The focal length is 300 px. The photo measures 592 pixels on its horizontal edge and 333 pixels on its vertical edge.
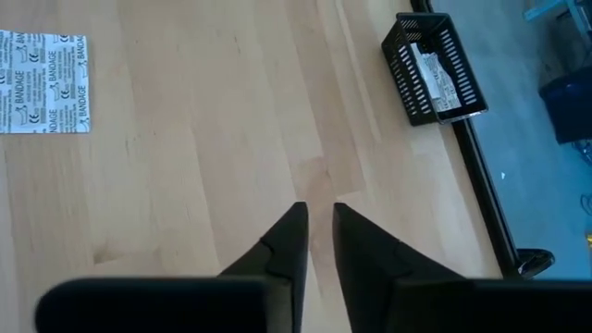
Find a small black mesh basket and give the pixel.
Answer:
(406, 79)

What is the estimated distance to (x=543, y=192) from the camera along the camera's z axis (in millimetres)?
2004

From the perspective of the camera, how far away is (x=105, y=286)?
0.034 metres

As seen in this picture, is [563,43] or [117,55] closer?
[117,55]

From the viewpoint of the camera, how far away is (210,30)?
0.329 meters

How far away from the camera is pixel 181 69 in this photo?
30.5cm

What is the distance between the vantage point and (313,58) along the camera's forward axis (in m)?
0.380

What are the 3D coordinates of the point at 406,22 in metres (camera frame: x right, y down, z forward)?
(0.152, -0.193, 0.406)

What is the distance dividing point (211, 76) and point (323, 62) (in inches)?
5.78

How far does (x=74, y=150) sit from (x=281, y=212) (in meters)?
0.192

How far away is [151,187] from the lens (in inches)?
10.50

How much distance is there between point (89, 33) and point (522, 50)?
2.973 metres

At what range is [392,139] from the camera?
0.401 meters

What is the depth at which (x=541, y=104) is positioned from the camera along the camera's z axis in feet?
7.461

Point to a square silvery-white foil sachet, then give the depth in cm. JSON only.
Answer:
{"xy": [43, 82], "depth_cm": 25.1}

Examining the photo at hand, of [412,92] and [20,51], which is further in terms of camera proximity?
[412,92]

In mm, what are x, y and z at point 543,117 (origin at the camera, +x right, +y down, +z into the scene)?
(1867, -351, 2235)

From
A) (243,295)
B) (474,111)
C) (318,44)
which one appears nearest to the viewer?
(243,295)

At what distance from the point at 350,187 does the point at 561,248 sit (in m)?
2.358
